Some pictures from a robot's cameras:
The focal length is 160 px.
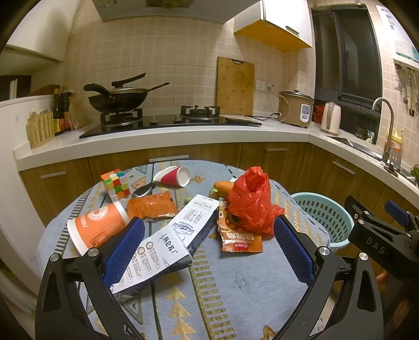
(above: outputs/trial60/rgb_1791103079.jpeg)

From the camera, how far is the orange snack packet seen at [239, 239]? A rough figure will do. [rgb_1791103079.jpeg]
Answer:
approximately 10 in
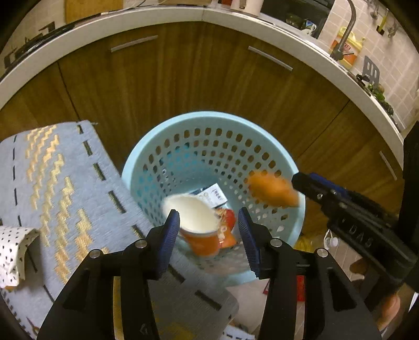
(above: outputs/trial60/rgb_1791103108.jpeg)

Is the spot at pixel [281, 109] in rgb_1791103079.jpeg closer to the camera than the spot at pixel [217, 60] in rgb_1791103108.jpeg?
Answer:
no
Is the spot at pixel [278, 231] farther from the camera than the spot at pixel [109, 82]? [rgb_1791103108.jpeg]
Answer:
no
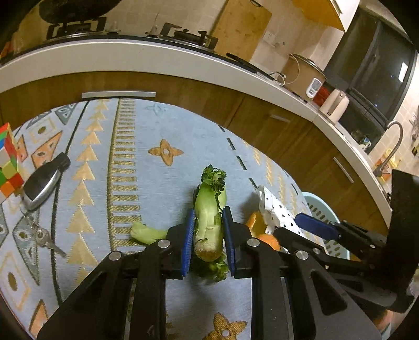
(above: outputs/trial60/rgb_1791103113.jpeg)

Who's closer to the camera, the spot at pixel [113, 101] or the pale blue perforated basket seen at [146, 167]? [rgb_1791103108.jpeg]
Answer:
the pale blue perforated basket seen at [146, 167]
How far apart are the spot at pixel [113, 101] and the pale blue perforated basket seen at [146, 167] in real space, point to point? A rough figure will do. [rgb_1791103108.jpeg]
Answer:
approximately 12 in
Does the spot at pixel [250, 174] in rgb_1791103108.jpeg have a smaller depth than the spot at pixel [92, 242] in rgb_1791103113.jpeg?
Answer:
no
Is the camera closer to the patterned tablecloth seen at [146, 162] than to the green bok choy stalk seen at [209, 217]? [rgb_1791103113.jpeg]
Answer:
no
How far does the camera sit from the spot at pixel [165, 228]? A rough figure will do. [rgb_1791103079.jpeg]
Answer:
approximately 8 in
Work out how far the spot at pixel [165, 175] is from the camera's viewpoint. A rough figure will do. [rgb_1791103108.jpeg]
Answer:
approximately 13 in
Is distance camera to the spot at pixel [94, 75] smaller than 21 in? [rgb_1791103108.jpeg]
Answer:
yes
